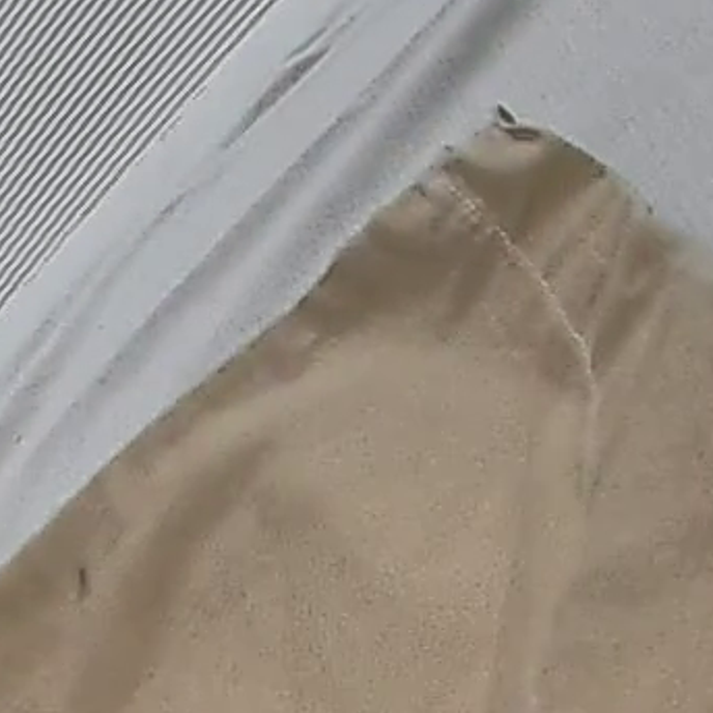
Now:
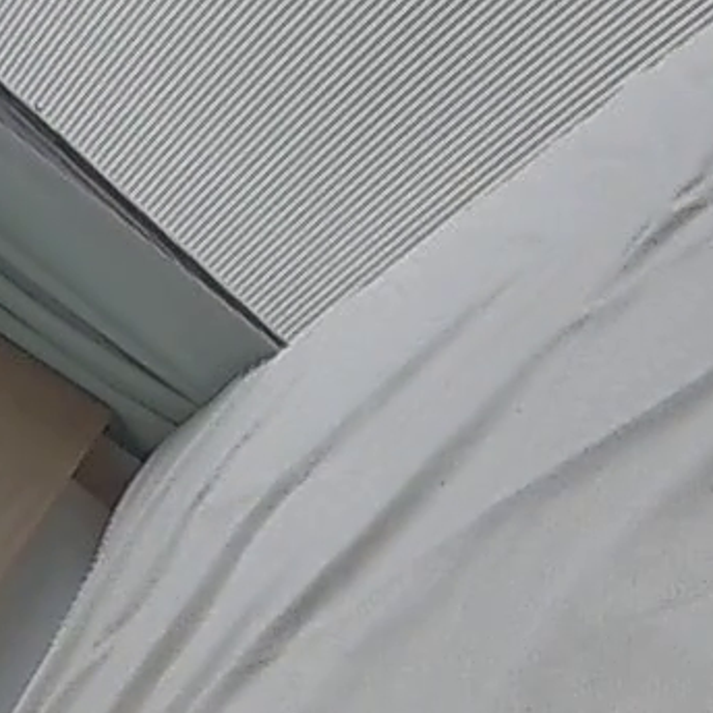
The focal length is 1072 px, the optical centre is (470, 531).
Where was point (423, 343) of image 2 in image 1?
[53, 303]
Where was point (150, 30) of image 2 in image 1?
out of view
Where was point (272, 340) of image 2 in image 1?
out of view
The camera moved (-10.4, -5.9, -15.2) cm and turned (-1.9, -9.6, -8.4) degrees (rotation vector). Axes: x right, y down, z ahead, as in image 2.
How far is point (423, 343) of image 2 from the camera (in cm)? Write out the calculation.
Same point in image 1: (53, 303)
Lens distortion: too large to triangulate
Estimated depth ≈ 91.6 cm
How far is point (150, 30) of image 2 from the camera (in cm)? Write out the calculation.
Same point in image 1: out of view, so can't triangulate
Estimated depth ≈ 124.5 cm
